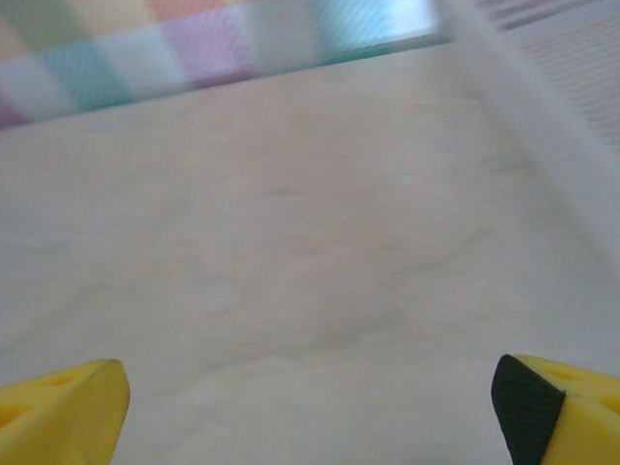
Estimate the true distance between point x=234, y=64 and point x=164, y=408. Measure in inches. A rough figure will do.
Around 16 in.
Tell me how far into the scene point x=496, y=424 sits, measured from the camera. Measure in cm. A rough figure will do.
Around 23 cm.
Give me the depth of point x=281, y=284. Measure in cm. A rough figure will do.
Around 31 cm.
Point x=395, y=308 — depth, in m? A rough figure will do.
Around 0.28 m.
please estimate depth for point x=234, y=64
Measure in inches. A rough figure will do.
Around 19 in.
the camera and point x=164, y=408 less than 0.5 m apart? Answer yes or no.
Yes.
